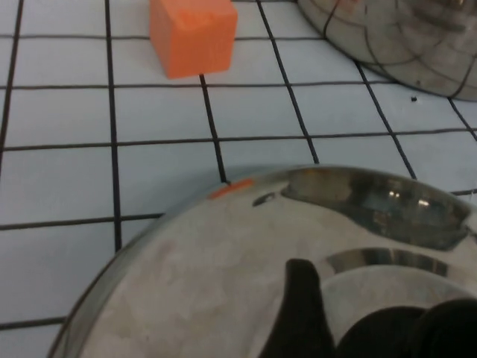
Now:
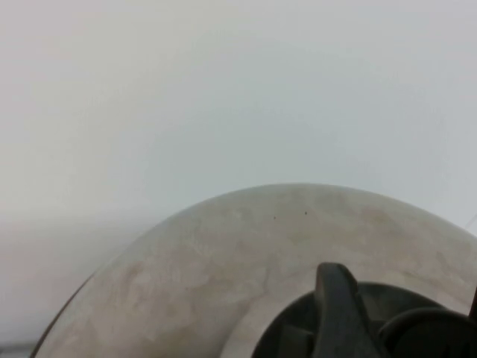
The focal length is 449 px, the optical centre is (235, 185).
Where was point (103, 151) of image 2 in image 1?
out of view
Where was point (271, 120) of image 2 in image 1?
out of view
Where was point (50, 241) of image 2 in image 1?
out of view
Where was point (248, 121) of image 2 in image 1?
out of view
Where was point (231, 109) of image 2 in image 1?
out of view
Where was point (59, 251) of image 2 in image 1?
out of view
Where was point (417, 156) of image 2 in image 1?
out of view
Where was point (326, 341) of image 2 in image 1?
on the gripper
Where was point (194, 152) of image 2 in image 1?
out of view
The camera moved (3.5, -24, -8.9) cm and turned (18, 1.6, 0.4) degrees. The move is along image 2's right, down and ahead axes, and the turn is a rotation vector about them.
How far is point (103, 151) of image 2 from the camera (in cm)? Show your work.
Same point in image 1: out of view, so can't triangulate
Depth by eye ≈ 35.4 cm
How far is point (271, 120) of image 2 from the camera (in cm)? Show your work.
Same point in image 1: out of view, so can't triangulate
Depth by eye ≈ 37.8 cm
